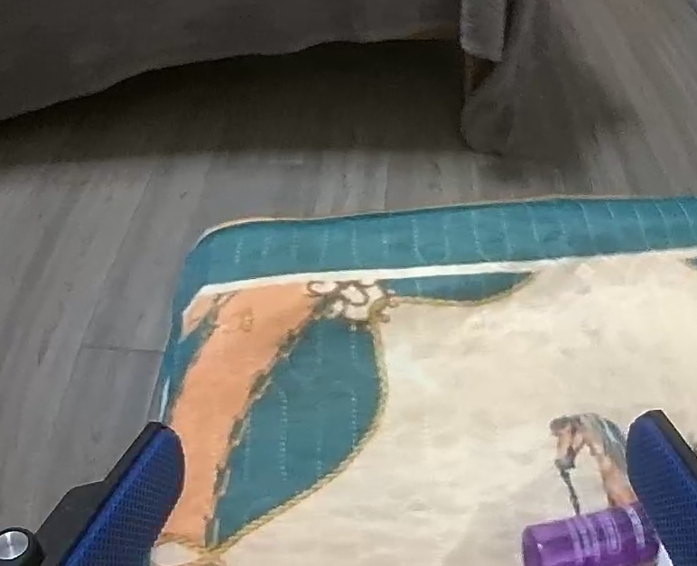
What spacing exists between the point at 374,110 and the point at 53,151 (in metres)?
0.570

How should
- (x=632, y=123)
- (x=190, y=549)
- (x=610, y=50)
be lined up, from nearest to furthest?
(x=190, y=549) → (x=632, y=123) → (x=610, y=50)

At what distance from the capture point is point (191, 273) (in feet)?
1.214

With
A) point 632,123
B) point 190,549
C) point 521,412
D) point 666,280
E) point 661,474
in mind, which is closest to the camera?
point 661,474

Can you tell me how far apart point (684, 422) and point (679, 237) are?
0.426 ft

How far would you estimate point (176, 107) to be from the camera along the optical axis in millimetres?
896

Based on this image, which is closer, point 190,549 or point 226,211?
point 190,549

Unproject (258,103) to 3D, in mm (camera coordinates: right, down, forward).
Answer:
(-152, -293, 873)

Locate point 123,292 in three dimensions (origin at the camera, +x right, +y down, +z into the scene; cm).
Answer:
(-28.8, 1.4, 66.9)

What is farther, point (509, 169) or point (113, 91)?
point (113, 91)

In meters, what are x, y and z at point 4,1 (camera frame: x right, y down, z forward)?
(-0.560, -0.435, 0.676)

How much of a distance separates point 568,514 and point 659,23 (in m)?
1.139

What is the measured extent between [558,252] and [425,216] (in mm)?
89

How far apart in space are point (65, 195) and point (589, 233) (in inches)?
30.40

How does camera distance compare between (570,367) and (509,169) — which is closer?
(570,367)

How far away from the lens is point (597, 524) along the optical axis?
0.707 feet

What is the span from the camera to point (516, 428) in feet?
0.914

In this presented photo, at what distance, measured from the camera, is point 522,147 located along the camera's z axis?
750 millimetres

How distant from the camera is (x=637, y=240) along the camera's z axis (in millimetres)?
328

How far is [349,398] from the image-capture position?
0.981 feet

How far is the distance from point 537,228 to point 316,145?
1.666ft

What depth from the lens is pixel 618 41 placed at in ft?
3.028

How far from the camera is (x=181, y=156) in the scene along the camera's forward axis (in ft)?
2.668
